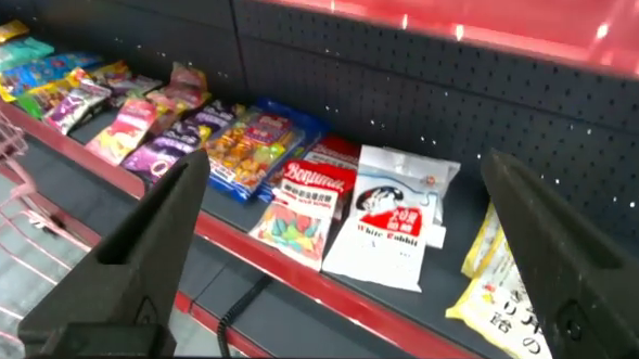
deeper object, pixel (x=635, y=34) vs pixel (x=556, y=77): pixel (x=556, y=77)
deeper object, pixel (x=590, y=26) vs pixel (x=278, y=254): pixel (x=278, y=254)
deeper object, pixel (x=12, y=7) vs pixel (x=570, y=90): pixel (x=12, y=7)
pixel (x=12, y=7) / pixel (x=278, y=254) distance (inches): 50.4
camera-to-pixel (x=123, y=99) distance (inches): 33.0
